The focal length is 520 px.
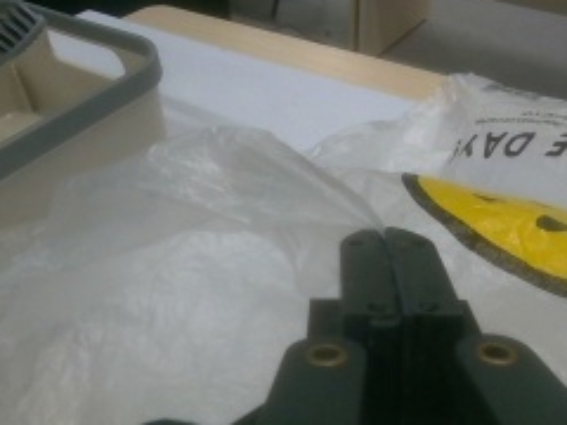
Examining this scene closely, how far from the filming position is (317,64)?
541 millimetres

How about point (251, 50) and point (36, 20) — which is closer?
point (36, 20)

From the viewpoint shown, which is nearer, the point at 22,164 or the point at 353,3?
the point at 22,164

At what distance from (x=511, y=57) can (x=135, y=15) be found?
67.70 inches

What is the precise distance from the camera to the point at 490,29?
2.14m

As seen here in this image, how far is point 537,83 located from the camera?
5.937 feet

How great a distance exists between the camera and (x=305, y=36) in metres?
2.10

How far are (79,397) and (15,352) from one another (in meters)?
0.04

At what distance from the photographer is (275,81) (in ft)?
1.59

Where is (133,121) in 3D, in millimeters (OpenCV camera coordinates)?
(-91, -55, 328)

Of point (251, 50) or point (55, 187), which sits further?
point (251, 50)

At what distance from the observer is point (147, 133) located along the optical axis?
0.34 metres

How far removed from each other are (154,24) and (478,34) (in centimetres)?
183.9

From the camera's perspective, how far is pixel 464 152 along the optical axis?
0.901ft

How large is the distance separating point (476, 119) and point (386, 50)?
6.109 feet

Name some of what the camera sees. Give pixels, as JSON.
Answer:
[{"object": "plastic bag", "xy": [194, 308]}]

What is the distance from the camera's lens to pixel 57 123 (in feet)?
0.93

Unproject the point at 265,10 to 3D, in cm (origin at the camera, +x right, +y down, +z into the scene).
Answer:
(-7.0, -87.6, 229.0)
